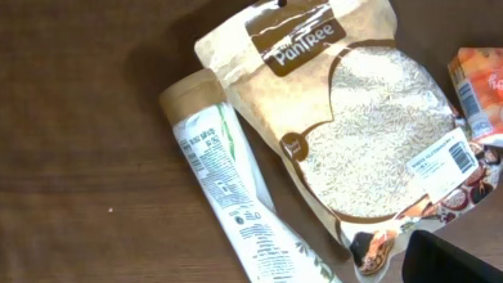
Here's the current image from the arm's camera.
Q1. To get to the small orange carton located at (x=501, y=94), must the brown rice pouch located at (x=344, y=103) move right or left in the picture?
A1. right

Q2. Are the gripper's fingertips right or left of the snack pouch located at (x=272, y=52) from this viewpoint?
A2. left

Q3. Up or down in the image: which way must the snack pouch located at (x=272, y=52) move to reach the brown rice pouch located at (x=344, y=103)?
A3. down

